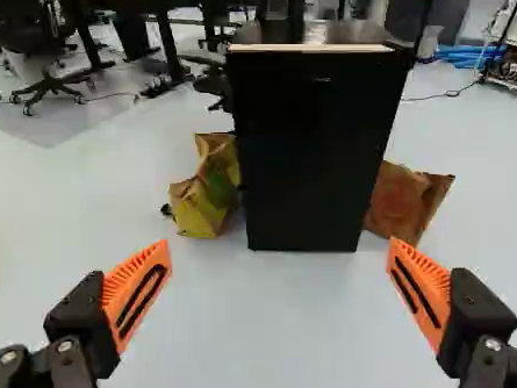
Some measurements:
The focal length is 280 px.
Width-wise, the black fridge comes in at 44.2 cm.
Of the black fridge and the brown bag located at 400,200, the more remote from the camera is the brown bag.
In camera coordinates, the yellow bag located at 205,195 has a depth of 117.1 cm.
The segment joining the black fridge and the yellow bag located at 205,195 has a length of 54.3 cm.
